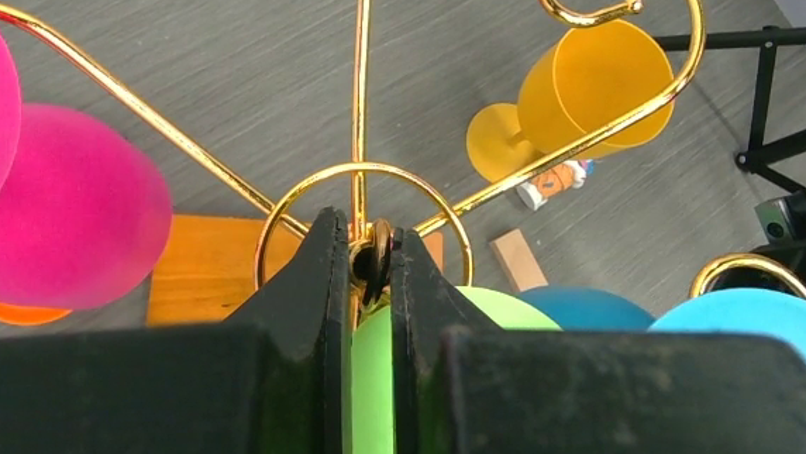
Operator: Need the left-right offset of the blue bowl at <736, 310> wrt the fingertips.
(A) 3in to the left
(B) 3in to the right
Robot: (B) 3in to the right
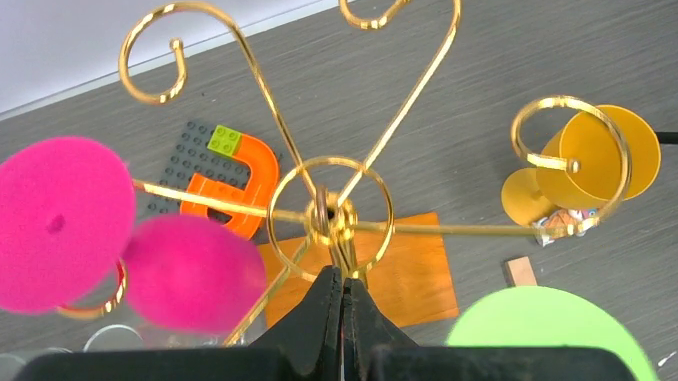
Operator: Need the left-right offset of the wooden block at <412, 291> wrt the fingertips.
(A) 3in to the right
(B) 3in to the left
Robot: (A) 3in to the right
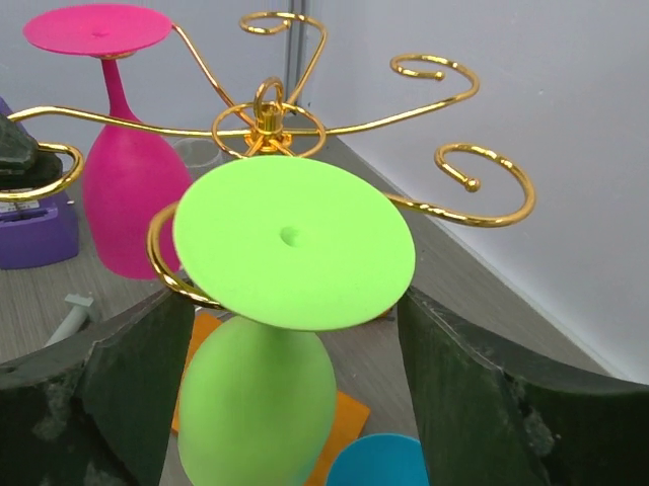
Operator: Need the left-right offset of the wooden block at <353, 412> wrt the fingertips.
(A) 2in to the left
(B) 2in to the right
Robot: (B) 2in to the right
